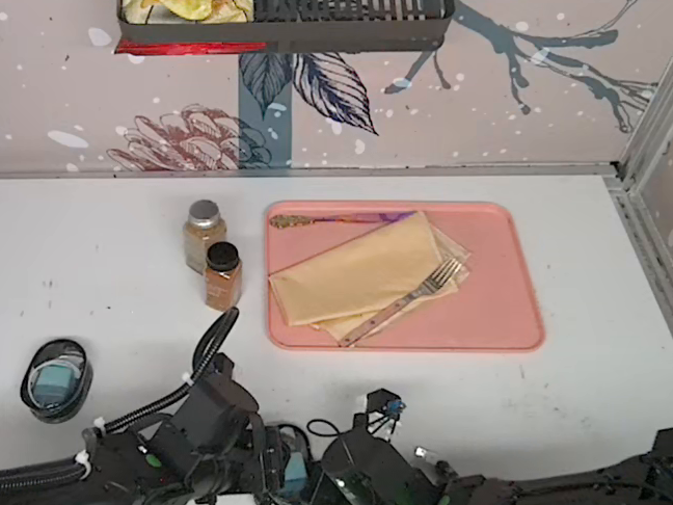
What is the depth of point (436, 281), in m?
1.078
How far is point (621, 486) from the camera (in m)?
0.520
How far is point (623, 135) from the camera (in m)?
1.217
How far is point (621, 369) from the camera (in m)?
0.998
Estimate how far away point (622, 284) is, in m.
1.101
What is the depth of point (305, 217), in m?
1.161
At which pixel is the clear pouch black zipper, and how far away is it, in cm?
(56, 379), 96.2 cm
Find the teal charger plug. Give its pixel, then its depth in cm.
(53, 384), 95.7 cm
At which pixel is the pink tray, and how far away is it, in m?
(343, 274), 1.092 m
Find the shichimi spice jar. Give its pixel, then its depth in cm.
(206, 228), 103.8 cm
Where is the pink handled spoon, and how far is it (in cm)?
(290, 221), 116.2 cm
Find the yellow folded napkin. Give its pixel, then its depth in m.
(346, 274), 1.092 m
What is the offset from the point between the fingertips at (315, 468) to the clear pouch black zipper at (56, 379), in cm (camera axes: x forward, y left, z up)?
5.5, 32.4, 9.6
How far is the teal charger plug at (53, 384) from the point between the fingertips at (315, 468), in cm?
34.2
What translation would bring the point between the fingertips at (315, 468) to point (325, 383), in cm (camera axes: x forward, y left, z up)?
7.3, -2.1, 8.7
